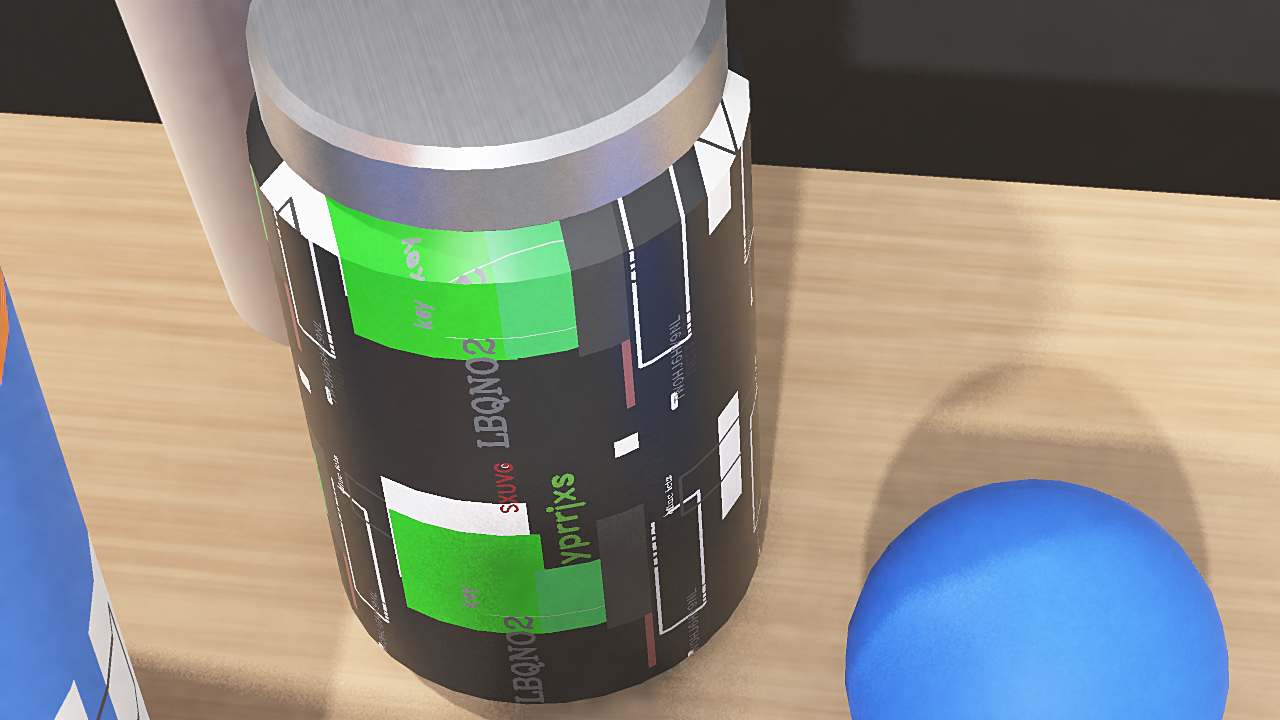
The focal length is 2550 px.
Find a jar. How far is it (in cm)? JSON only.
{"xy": [519, 324], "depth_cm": 34.7}
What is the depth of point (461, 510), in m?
0.377
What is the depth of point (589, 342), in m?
0.353
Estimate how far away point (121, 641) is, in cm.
31.1
